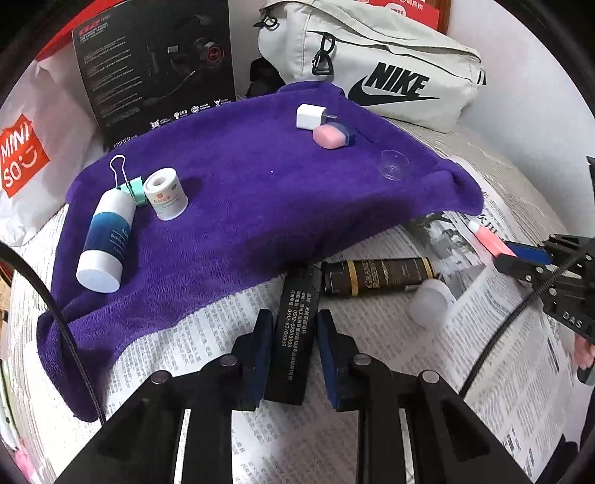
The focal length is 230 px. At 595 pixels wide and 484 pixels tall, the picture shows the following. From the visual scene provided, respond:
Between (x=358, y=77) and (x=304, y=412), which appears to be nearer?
(x=304, y=412)

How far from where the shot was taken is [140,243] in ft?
0.479

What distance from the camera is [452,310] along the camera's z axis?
0.128 meters

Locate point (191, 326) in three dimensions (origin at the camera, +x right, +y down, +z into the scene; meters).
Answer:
(-0.062, 0.041, 0.123)

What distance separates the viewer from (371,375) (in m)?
0.069

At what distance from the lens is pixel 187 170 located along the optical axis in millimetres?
194

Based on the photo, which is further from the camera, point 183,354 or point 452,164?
point 452,164

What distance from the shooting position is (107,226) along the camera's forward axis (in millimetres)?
119

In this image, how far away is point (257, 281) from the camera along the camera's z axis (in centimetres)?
12.8

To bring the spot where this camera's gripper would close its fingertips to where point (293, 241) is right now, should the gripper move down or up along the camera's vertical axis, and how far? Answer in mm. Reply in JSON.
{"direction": "up", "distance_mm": 43}

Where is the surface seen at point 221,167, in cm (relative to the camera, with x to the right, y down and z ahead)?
(-6.8, -8.5, 19.4)

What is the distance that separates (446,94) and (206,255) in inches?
15.04

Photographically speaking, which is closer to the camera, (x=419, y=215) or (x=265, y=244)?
(x=265, y=244)

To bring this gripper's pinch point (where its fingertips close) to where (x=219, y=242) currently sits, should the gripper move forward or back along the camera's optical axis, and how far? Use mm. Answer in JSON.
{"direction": "forward", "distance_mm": 19}

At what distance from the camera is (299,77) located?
242 mm

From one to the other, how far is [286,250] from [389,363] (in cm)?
8.7

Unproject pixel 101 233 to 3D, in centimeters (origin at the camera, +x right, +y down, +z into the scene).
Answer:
(-13.2, -1.7, 11.5)

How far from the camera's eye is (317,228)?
0.117 m

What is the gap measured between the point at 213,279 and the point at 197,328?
39 mm

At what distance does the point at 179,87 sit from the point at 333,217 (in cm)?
29.5

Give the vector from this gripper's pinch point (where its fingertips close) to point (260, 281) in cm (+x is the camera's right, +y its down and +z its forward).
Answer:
(-1.9, -2.1, 0.0)

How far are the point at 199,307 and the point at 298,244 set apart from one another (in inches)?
2.73

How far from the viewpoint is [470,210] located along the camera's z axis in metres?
0.172

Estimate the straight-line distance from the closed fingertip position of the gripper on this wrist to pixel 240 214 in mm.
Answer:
84

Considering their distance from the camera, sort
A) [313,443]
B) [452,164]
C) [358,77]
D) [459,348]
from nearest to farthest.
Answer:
[313,443], [459,348], [452,164], [358,77]

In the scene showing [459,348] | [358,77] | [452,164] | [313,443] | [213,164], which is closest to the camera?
[313,443]

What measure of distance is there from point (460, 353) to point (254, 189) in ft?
0.642
